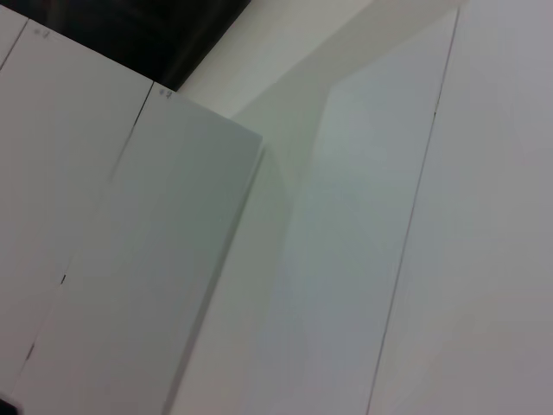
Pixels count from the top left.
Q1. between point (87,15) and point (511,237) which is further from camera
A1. point (87,15)

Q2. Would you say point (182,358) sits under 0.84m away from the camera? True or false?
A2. false

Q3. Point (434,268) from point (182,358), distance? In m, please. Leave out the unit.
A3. 0.895

